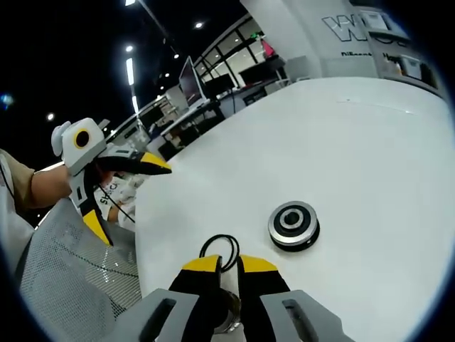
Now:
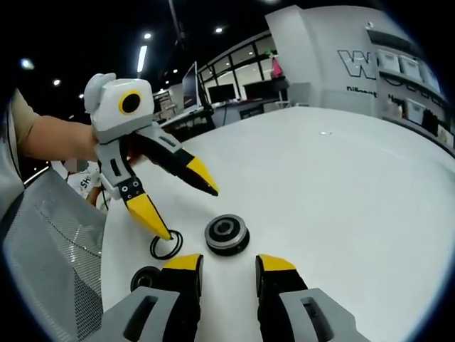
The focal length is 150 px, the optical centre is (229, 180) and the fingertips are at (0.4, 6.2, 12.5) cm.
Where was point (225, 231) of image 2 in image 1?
[294, 223]
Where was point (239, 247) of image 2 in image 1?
[309, 241]
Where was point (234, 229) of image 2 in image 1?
[304, 220]
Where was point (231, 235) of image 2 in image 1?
[302, 228]
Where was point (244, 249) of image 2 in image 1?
[313, 243]
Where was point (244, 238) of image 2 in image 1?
[316, 230]
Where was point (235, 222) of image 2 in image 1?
[304, 211]
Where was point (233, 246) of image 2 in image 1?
[305, 241]
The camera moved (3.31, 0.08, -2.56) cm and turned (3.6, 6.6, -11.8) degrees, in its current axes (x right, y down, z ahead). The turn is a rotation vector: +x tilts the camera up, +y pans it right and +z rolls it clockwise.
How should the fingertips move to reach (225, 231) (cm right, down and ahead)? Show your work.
Match in image 1: (294, 223)
Lens distortion: too large to triangulate
Estimated depth ≈ 13.9 cm
Right of the camera ≈ -0.4 cm
Down from the camera ≈ 4.9 cm
Offset = (right, down, depth) − fingertips = (-0.4, 4.9, 13.9) − (0.4, 6.2, 12.5) = (-0.8, -1.3, 1.4) cm
Between the fingers? maybe
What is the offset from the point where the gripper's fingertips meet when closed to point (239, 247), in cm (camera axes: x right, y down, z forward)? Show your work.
Match in image 1: (309, 241)
Lens distortion: too large to triangulate
Estimated depth ≈ 13.1 cm
Right of the camera ≈ 1.0 cm
Down from the camera ≈ 6.3 cm
Offset = (right, down, depth) − fingertips = (1.0, 6.3, 13.1) − (0.4, 6.2, 12.5) = (0.6, 0.1, 0.6) cm
Between the fingers? maybe
